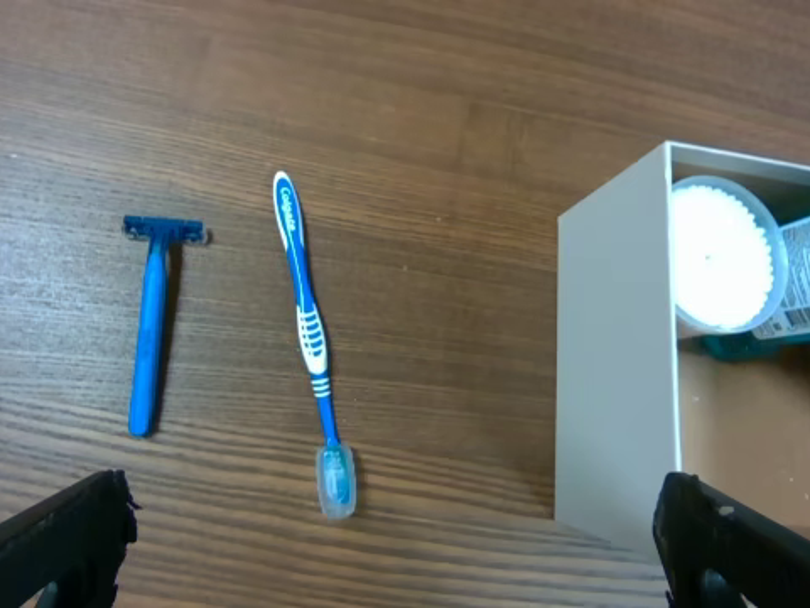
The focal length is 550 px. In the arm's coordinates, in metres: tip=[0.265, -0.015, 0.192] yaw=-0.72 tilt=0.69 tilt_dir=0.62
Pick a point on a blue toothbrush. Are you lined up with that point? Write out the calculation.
Blue toothbrush: pixel (336, 483)
Spot straight below the gripper: (322, 448)
Gap right in the picture ≈ 0.007 m
Gap up in the picture ≈ -0.017 m
Picture right, in the arm's axes = (cos(yaw), sin(yaw)) = (cos(-0.72), sin(-0.72)) = (0.752, -0.659)
Picture up, in the arm's axes = (-sin(yaw), cos(yaw)) = (0.659, 0.752)
Move = gap right * picture right + gap up * picture up = 0.007 * (0.752, -0.659) + (-0.017) * (0.659, 0.752) = (-0.006, -0.017) m
New position = tip + move = (0.265, -0.015) + (-0.006, -0.017) = (0.259, -0.032) m
Distance to move = sqrt((-0.006)^2 + (-0.017)^2) = 0.018 m
Lined up (within 0.02 m)? 0.018 < 0.02, so yes
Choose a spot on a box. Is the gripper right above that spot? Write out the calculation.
Box: pixel (802, 429)
Spot straight below the gripper: (322, 448)
Gap right in the picture ≈ 0.310 m
Gap up in the picture ≈ 0.011 m
Picture right, in the arm's axes = (cos(yaw), sin(yaw)) = (cos(-0.72), sin(-0.72)) = (0.752, -0.659)
Picture up, in the arm's axes = (-sin(yaw), cos(yaw)) = (0.659, 0.752)
Move = gap right * picture right + gap up * picture up = 0.310 * (0.752, -0.659) + 0.011 * (0.659, 0.752) = (0.240, -0.196) m
New position = tip + move = (0.265, -0.015) + (0.240, -0.196) = (0.505, -0.211) m
Distance to move = sqrt(0.240^2 + (-0.196)^2) = 0.310 m
Lined up (within 0.02 m)? 0.310 >= 0.02, so no
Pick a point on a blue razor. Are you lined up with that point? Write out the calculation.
Blue razor: pixel (164, 230)
Spot straight below the gripper: (322, 448)
Gap right in the picture ≈ -0.086 m
Gap up in the picture ≈ 0.109 m
Picture right, in the arm's axes = (cos(yaw), sin(yaw)) = (cos(-0.72), sin(-0.72)) = (0.752, -0.659)
Picture up, in the arm's axes = (-sin(yaw), cos(yaw)) = (0.659, 0.752)
Move = gap right * picture right + gap up * picture up = -0.086 * (0.752, -0.659) + 0.109 * (0.659, 0.752) = (0.007, 0.139) m
New position = tip + move = (0.265, -0.015) + (0.007, 0.139) = (0.272, 0.124) m
Distance to move = sqrt(0.007^2 + 0.139^2) = 0.139 m
Lined up (within 0.02 m)? 0.139 >= 0.02, so no
